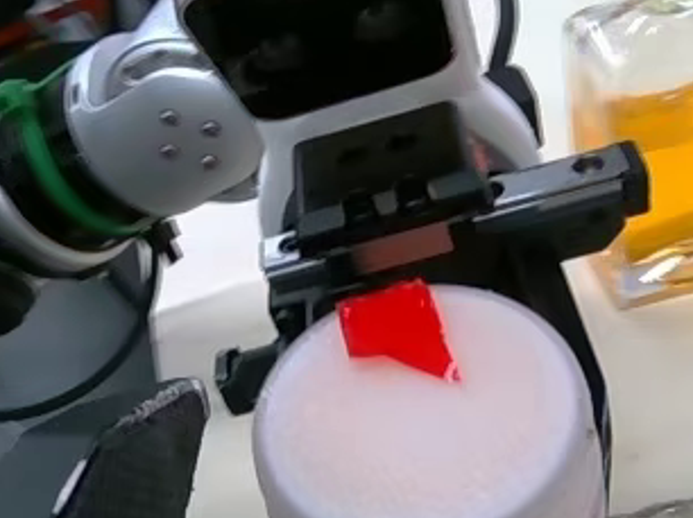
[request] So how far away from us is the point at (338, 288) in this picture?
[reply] 0.166 meters.
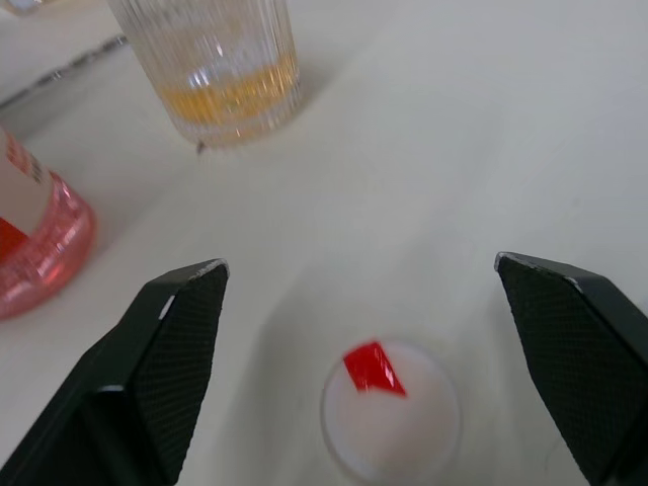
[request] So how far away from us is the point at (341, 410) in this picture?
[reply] 0.109 meters.
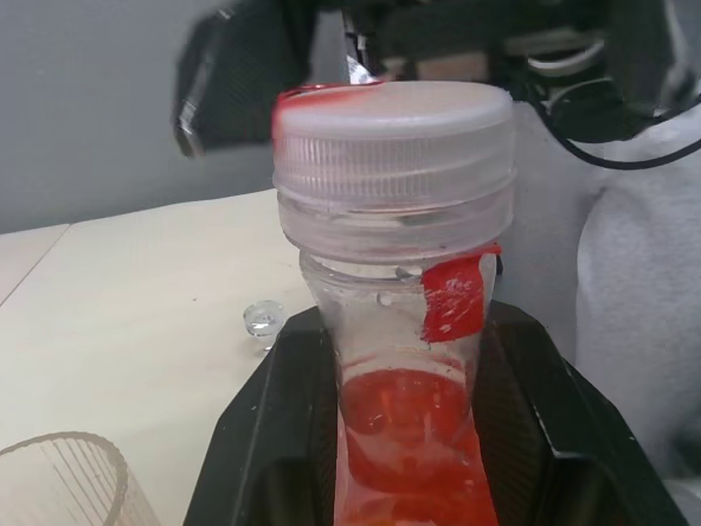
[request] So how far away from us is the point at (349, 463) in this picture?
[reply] 0.087 meters.
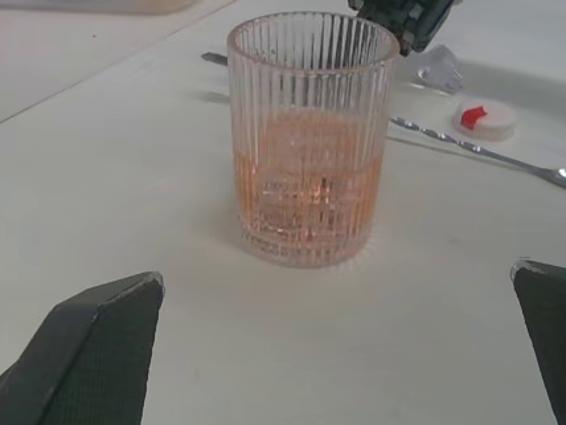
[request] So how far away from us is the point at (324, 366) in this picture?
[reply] 0.200 meters.
